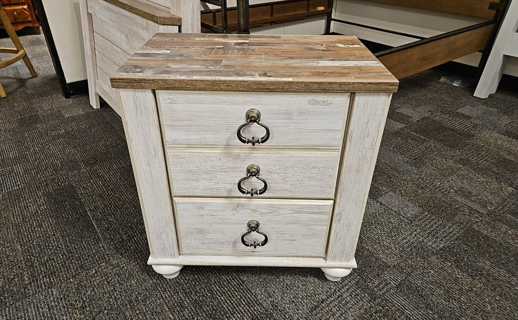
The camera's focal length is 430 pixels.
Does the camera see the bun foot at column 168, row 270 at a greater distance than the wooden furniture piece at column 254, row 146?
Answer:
yep
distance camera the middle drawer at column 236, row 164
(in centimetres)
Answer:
112.4 centimetres
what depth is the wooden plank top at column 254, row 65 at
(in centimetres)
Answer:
107.4 centimetres
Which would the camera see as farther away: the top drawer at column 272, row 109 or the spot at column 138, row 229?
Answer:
the spot at column 138, row 229
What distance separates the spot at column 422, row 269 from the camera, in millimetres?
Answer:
1407 millimetres
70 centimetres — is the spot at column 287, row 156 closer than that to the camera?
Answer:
nope
